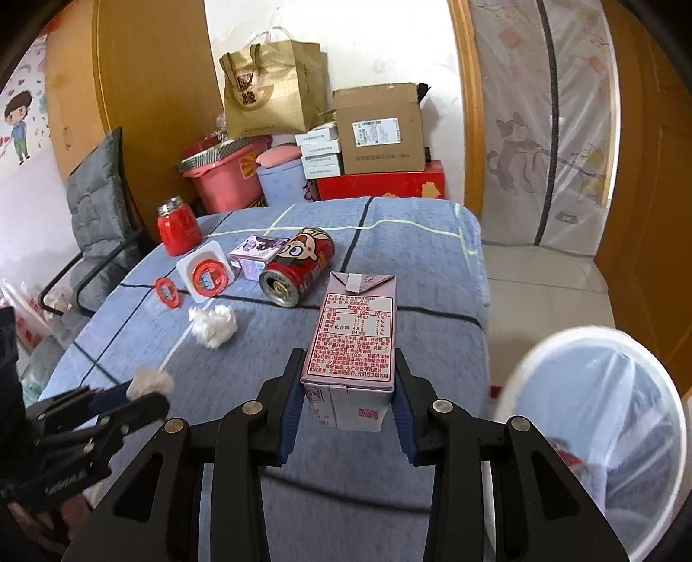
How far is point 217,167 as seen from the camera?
71.3cm

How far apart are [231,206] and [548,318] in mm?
1225

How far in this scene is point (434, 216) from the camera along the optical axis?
14.81 inches

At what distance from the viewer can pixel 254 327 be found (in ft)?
0.844

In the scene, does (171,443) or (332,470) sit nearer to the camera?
(171,443)

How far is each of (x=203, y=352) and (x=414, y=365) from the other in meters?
0.202

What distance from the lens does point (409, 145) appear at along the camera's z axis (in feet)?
2.131

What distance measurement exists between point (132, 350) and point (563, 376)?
0.490 m

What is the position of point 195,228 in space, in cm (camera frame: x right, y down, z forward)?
(-28.8, -12.1, 45.0)

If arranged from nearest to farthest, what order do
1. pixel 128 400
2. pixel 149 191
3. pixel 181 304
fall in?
1. pixel 128 400
2. pixel 181 304
3. pixel 149 191

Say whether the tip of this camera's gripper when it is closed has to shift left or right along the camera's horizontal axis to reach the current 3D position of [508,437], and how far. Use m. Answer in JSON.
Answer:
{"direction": "right", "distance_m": 0.049}

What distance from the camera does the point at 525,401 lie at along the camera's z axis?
17.8 cm

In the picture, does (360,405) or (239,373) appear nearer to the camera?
(360,405)

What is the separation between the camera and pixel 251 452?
0.061 metres

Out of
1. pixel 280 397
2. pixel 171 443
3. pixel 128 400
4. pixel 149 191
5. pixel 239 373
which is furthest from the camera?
pixel 149 191

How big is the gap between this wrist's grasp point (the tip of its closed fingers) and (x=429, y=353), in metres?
0.095

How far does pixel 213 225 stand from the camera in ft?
1.673

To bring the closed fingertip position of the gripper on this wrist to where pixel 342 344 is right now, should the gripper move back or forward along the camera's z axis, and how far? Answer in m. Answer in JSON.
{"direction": "back", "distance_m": 0.021}

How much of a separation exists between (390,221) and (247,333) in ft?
0.819

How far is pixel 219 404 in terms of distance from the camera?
191 millimetres

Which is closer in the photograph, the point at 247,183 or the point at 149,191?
the point at 149,191

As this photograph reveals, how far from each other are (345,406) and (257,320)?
183 mm

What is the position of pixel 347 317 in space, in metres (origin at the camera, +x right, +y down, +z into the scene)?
(0.001, 0.012, 0.119)

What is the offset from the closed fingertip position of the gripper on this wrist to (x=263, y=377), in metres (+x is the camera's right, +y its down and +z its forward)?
(-0.069, 0.036, 0.079)

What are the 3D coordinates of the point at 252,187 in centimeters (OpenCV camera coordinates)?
(-32.2, -36.5, 85.7)

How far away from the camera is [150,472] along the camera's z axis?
4.5 cm
